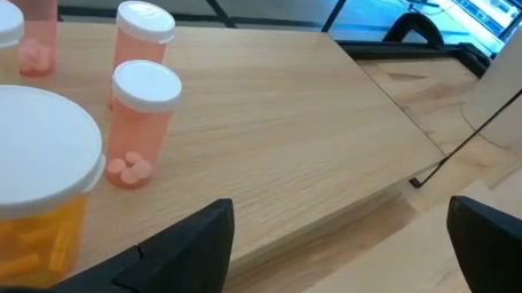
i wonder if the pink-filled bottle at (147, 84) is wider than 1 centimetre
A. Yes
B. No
A
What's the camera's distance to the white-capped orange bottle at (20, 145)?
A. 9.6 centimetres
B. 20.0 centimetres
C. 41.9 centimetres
A
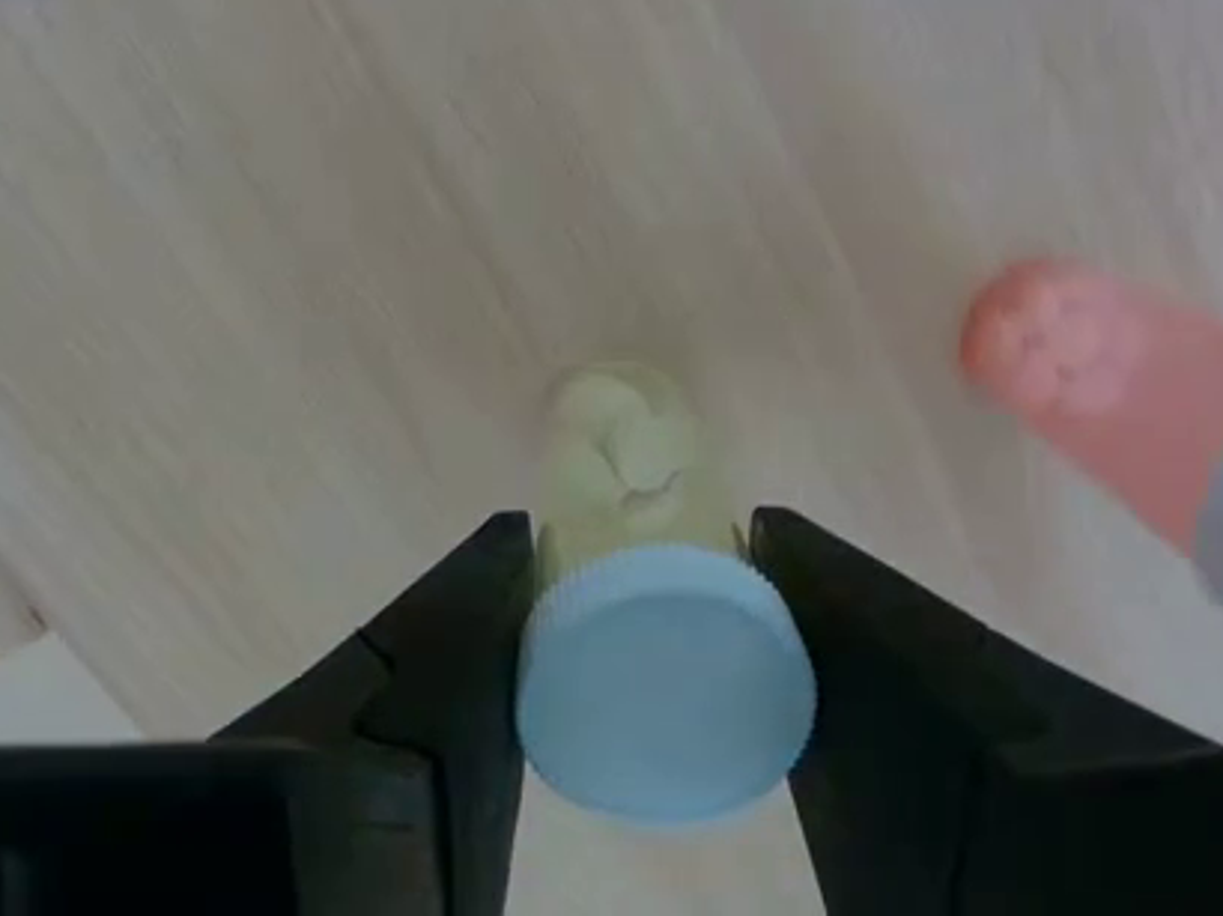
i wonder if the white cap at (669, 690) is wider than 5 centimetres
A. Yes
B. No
B
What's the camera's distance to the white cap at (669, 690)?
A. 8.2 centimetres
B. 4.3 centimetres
A
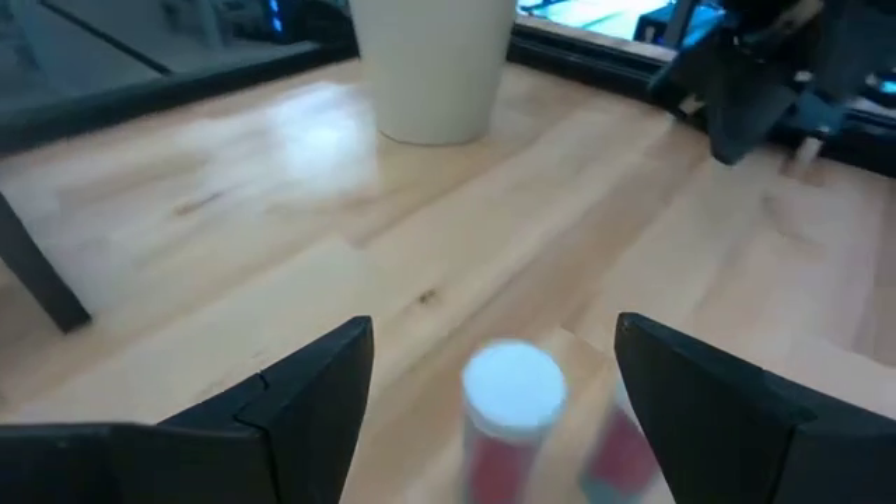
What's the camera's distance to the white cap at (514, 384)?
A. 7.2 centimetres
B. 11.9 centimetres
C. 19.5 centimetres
B
